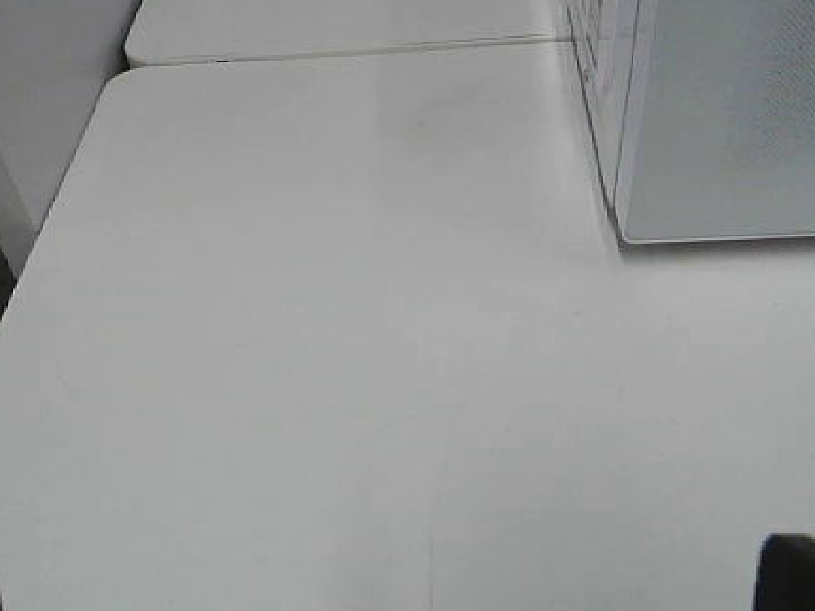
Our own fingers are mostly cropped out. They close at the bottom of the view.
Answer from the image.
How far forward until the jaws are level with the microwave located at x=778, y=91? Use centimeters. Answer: 36.1 centimeters or so.
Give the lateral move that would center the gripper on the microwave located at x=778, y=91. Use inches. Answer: Should be 7.9 inches right.
